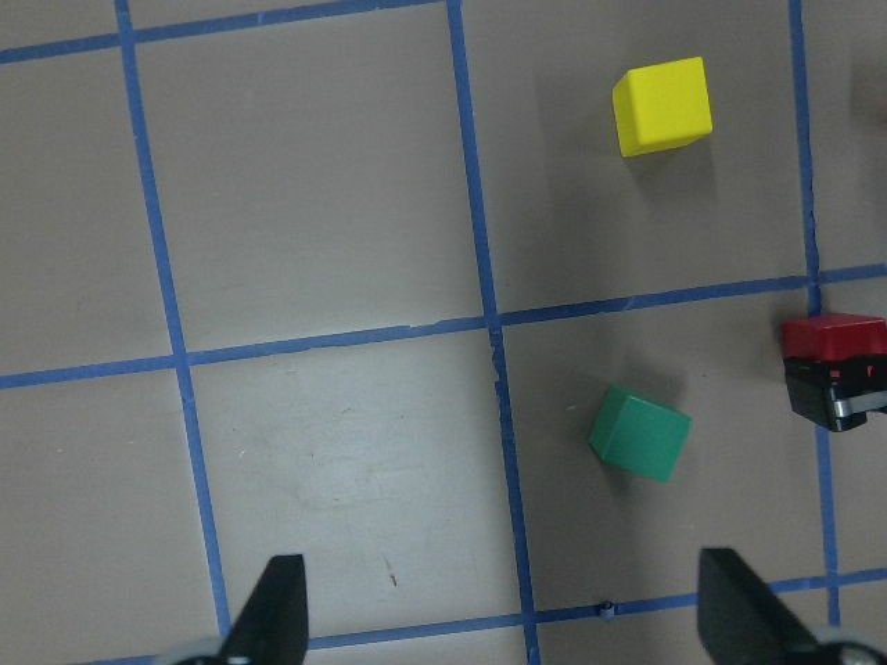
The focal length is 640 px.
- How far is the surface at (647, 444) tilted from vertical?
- 89°
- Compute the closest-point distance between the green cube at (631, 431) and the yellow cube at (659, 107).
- 16 centimeters
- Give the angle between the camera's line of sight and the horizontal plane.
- 84°
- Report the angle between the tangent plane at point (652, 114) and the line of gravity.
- 85°
